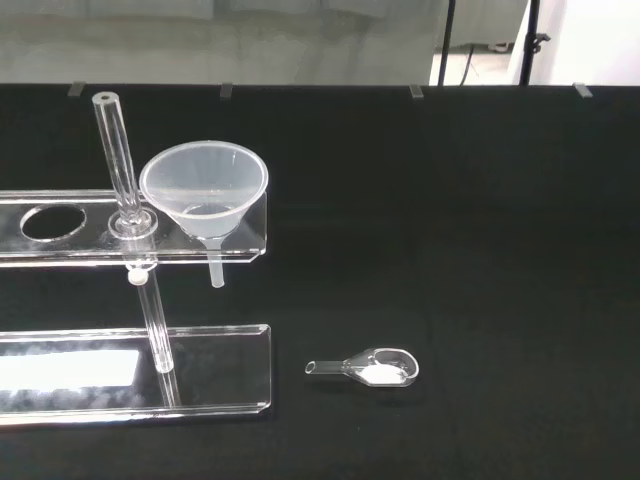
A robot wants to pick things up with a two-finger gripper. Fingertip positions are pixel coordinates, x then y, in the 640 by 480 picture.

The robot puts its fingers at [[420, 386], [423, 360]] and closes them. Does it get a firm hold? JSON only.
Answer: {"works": false, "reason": "slips"}

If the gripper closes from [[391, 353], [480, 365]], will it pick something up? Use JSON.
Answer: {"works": false, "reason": "finger_hits_object"}

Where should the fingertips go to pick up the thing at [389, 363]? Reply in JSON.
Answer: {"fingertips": [[382, 387], [386, 346]]}

